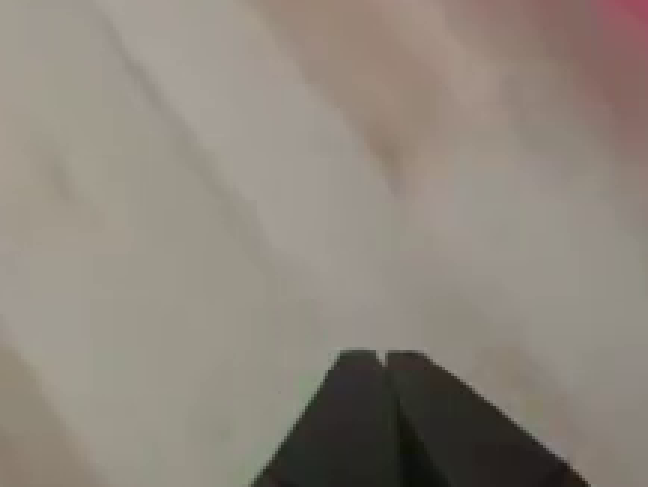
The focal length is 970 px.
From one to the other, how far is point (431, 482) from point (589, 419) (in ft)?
0.71

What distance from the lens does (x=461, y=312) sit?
29.6cm

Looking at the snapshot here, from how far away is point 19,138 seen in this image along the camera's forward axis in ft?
1.12

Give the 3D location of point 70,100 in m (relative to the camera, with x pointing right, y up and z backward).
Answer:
(-0.090, 0.051, -0.339)

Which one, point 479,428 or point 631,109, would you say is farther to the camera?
point 631,109

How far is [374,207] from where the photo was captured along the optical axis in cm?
30.6

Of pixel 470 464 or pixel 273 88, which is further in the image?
pixel 273 88

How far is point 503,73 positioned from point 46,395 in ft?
0.61

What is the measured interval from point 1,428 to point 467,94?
0.632ft

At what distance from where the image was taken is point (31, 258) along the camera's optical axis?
0.34m

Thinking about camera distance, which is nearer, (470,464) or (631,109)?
(470,464)

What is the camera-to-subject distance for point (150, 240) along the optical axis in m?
0.32

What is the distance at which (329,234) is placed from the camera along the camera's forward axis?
309 millimetres

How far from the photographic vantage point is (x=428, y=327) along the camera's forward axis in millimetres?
297

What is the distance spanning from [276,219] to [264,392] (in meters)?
0.06

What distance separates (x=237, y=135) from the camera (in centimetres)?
32.1

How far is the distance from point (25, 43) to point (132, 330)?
0.373ft

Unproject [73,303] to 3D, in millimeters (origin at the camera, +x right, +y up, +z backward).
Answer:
(-86, -20, -329)

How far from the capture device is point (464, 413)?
90 mm

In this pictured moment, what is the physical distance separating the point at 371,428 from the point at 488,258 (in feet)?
0.71

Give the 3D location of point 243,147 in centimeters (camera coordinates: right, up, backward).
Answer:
(-2.7, 3.2, -32.0)
